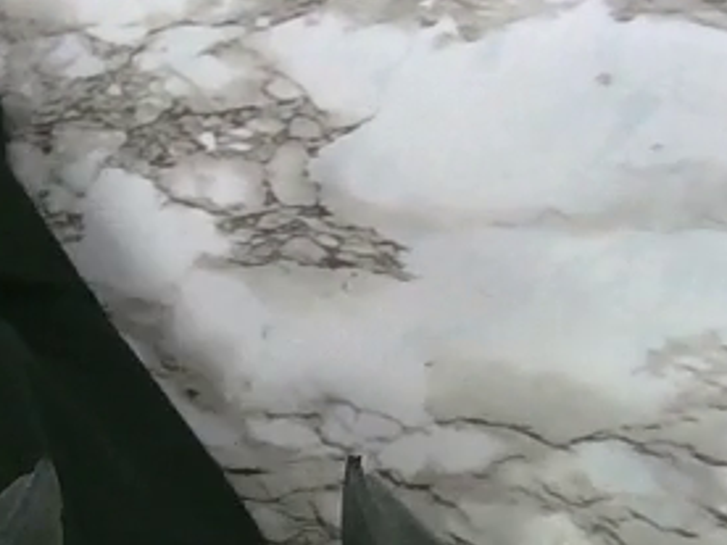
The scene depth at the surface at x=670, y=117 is 31.2 cm.
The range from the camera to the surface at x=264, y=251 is 33.7 cm.
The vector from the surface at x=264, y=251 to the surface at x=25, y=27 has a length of 15.5 cm.
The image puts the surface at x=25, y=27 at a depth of 40.9 cm.
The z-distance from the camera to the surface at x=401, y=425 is 30.1 cm.
